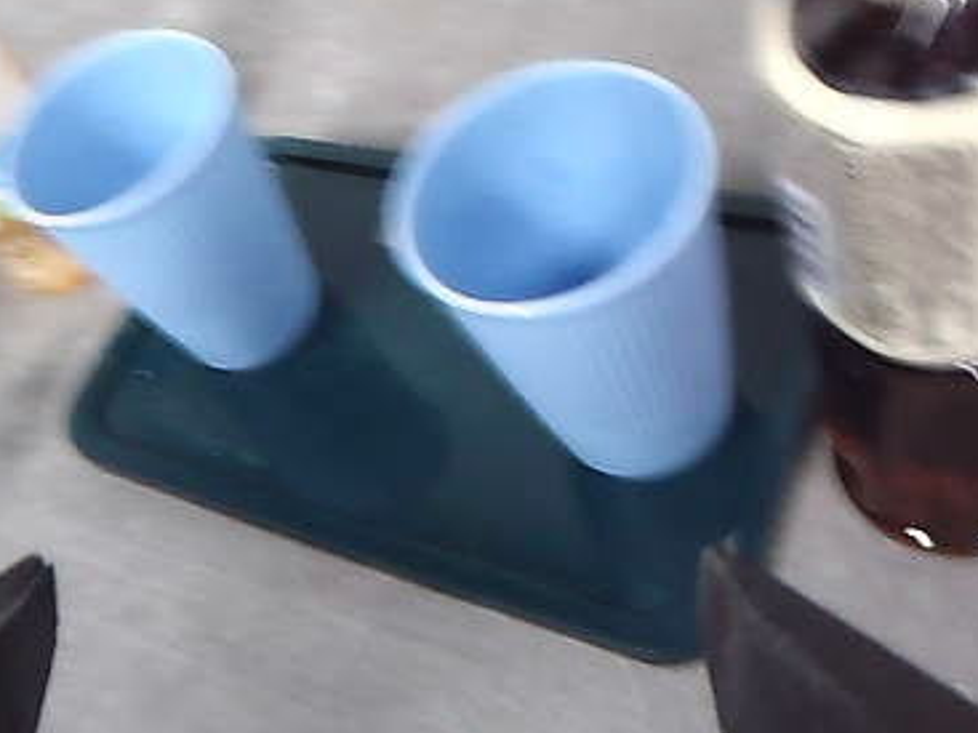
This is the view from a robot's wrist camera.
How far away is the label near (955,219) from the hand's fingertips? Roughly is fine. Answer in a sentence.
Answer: The distance separating the label near (955,219) from the fingertips is 148 millimeters.
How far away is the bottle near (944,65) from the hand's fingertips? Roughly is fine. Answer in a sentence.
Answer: The distance separating the bottle near (944,65) from the fingertips is 142 millimeters.
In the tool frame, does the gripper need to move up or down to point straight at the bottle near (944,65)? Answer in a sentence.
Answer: In gripper coordinates, the vertical direction toward the bottle near (944,65) is up.
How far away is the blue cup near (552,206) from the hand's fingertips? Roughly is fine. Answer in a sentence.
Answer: The distance separating the blue cup near (552,206) from the fingertips is 246 millimeters.
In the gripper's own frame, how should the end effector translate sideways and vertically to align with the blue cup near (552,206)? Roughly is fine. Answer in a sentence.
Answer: To center the blue cup near (552,206) on the tool axis, the gripper moves 52 millimeters right and 30 millimeters down.
